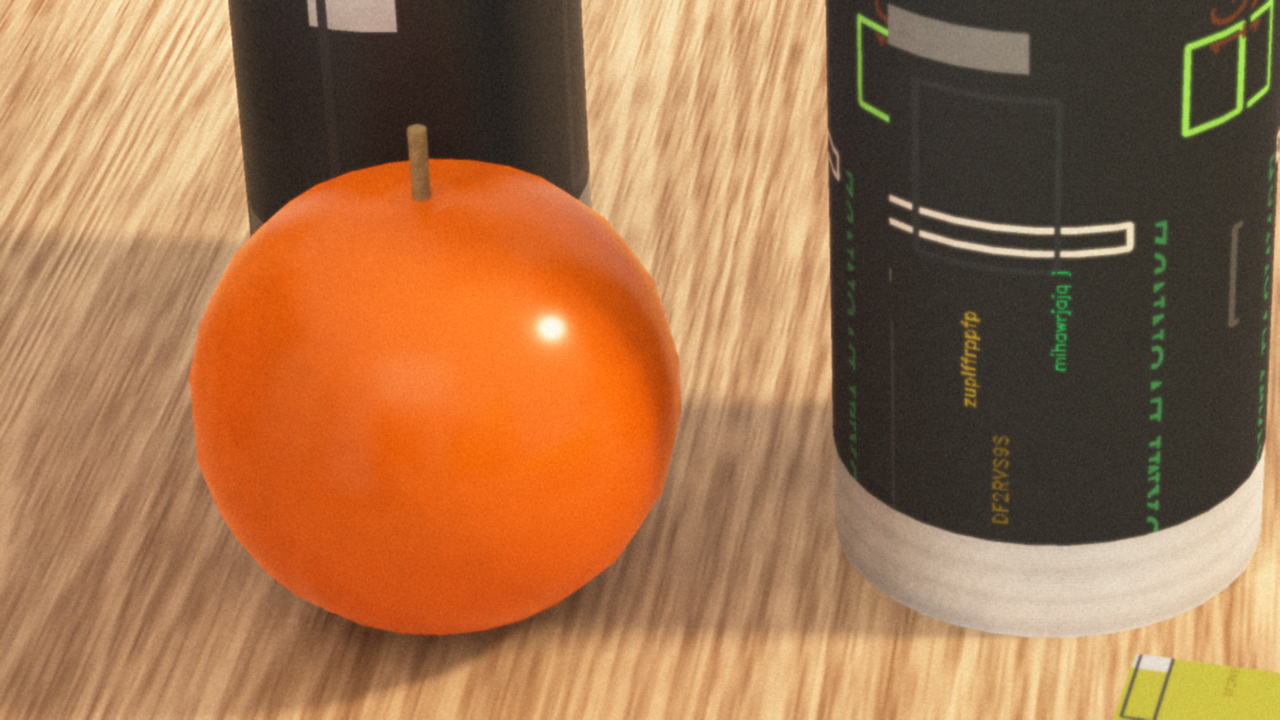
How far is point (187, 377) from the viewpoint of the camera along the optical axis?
646 mm

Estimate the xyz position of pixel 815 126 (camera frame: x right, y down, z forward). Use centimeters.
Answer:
(2.9, -3.9, 70.9)

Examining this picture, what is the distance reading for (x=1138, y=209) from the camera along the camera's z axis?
1.791ft

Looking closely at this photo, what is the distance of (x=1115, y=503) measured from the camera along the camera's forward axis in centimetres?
56.8

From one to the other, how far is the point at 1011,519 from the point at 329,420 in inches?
3.66

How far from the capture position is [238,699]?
0.573m

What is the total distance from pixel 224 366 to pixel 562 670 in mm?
62

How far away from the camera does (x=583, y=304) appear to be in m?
0.557

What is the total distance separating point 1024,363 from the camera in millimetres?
557

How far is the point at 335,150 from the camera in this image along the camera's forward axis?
61.2 cm

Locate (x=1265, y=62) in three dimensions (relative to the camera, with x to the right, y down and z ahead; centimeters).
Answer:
(8.1, -3.8, 55.0)

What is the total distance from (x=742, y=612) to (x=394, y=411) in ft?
0.218

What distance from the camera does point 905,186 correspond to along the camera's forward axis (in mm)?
552

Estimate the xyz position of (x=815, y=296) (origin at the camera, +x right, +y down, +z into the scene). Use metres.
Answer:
(0.027, -0.010, 0.660)

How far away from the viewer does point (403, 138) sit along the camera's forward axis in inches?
23.97

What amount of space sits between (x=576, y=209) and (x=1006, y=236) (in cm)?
6.0

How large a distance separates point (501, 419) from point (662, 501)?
0.068 m

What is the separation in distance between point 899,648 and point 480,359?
0.074 m
